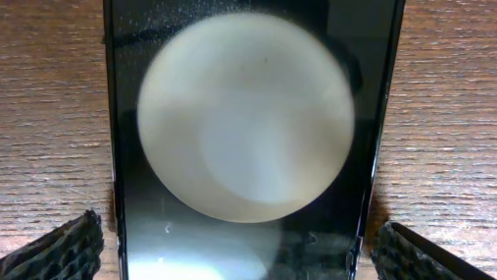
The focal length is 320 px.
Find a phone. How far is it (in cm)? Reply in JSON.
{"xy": [195, 255], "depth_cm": 9.9}
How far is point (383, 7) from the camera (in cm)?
7.9
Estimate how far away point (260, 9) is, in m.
0.08
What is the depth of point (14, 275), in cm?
6.3
